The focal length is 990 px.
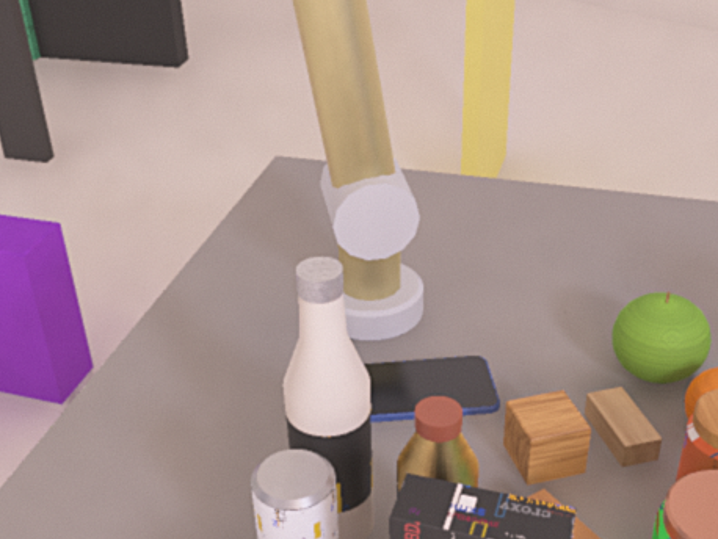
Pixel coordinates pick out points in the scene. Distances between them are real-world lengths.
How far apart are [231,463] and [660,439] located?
34.5cm

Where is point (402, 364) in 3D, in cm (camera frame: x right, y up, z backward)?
(3.9, -8.7, -90.9)

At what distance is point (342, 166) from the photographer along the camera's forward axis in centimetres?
87.6

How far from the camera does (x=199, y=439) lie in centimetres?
84.1

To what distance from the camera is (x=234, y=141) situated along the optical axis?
9.052ft

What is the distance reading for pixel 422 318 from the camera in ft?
3.223

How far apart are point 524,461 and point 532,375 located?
13.5 centimetres

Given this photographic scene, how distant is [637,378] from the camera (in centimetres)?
89.6

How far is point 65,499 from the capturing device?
2.575 feet

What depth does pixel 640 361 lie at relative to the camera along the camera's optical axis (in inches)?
33.74

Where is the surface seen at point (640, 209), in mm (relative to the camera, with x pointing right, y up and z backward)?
(317, 68, -1150)

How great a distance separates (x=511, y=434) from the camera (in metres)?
0.801
